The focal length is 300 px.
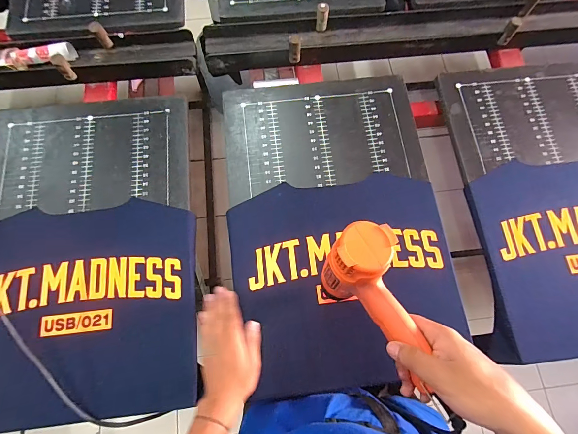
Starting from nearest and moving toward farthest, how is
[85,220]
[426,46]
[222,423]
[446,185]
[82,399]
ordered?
[222,423], [82,399], [85,220], [426,46], [446,185]

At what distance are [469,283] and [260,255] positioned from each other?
1.753 feet

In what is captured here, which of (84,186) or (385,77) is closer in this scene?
(84,186)

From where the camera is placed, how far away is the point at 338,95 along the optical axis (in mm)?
657

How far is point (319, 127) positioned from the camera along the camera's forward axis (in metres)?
0.63

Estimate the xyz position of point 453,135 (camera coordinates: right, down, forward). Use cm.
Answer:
(35.1, -17.3, 64.6)

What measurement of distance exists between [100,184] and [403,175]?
60.3 centimetres

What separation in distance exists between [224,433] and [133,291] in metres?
0.28

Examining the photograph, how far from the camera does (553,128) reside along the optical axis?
0.66m

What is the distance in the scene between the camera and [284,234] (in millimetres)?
573

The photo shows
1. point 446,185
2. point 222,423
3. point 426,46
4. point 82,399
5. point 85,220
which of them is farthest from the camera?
point 446,185

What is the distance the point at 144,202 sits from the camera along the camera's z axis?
0.59 m

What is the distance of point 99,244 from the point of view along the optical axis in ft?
1.87

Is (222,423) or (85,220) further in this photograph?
(85,220)

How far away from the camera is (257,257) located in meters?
0.56

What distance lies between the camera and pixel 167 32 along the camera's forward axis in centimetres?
69.1

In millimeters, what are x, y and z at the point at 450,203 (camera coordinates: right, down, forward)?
(395, -33, 739)

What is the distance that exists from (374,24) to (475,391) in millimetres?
759

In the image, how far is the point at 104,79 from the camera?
68.3cm

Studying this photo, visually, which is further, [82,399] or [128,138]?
[128,138]

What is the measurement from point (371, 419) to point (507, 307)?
0.34 m

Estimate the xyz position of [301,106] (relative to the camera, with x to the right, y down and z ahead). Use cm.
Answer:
(2.6, -23.6, 64.8)

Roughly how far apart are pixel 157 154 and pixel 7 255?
1.055 ft
